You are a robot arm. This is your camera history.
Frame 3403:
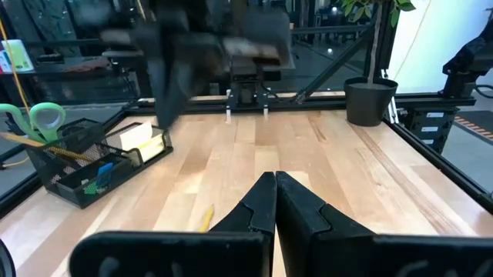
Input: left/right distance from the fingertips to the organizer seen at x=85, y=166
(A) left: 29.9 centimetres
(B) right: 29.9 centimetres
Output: (A) left: 29.9 centimetres
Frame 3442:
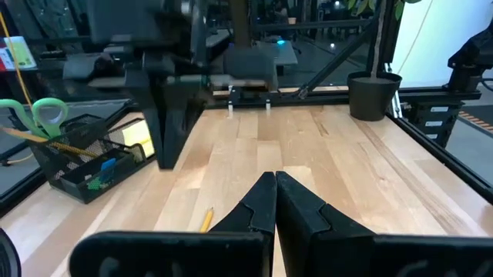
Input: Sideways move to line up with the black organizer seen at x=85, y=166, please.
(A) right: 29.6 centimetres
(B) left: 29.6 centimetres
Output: (B) left: 29.6 centimetres
